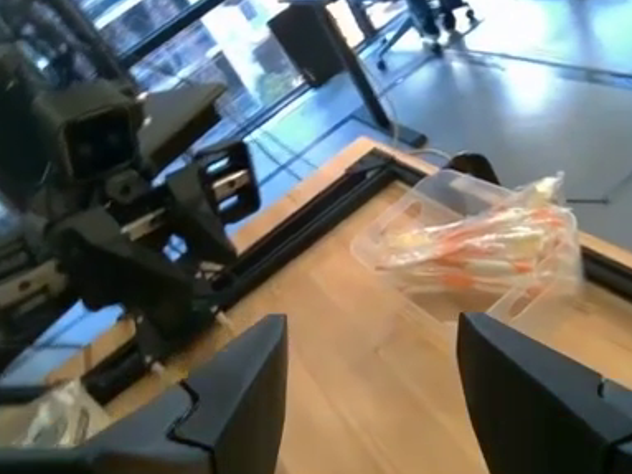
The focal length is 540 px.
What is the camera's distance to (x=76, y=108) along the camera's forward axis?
0.305 meters

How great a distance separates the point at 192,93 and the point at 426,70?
2.329 metres

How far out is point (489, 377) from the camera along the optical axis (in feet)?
0.287

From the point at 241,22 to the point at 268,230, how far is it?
3072mm

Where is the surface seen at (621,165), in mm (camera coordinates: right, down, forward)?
(1038, -241, 1779)

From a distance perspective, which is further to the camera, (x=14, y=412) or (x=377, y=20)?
(x=377, y=20)

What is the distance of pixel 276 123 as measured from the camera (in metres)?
3.736

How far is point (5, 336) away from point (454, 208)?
17.22 inches

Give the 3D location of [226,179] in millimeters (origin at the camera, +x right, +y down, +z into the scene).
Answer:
(-60, -39, 365)

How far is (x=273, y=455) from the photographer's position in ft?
0.293

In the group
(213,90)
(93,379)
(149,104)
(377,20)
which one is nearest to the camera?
(93,379)

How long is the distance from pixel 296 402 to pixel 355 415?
0.251ft

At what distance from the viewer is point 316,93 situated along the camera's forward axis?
376.3cm

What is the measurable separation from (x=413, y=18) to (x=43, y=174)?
126.82 inches

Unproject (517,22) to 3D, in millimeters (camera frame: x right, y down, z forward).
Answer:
(1156, -1230, 3023)

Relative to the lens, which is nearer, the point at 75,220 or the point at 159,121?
the point at 75,220

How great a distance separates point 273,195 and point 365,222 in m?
2.284

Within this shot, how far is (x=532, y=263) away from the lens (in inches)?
15.82

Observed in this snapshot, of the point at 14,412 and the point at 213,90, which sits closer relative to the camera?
the point at 14,412

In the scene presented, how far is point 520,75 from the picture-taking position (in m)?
2.569

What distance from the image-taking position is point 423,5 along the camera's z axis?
118.62 inches

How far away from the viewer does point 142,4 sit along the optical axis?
3.358m

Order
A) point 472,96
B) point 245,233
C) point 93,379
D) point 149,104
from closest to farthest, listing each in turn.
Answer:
1. point 93,379
2. point 245,233
3. point 149,104
4. point 472,96
